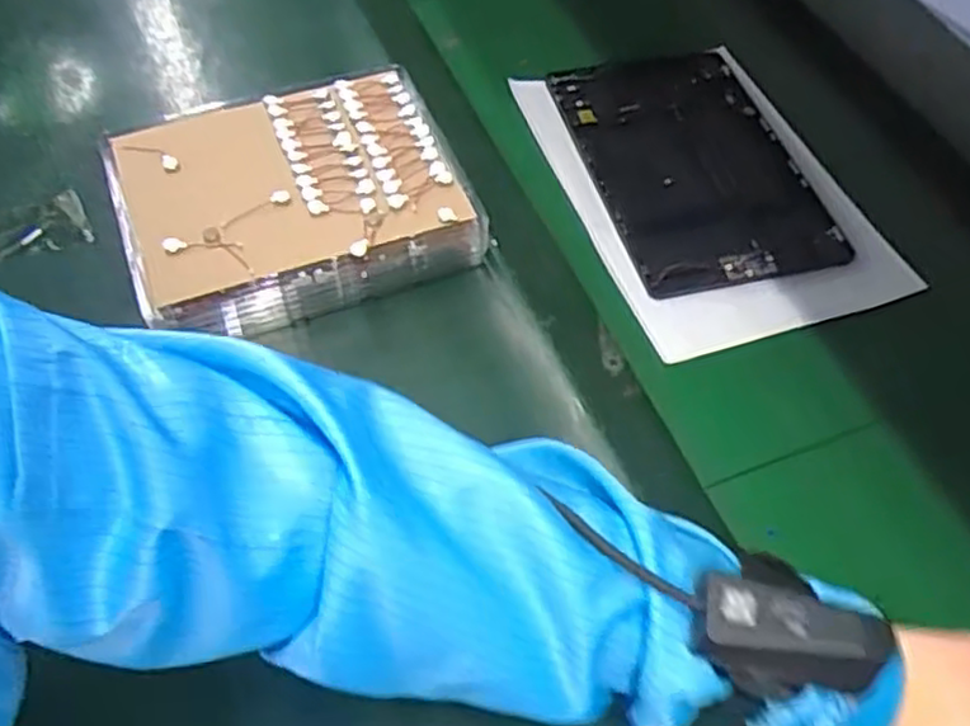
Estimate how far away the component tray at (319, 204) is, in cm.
57.4
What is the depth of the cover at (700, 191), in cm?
65.6
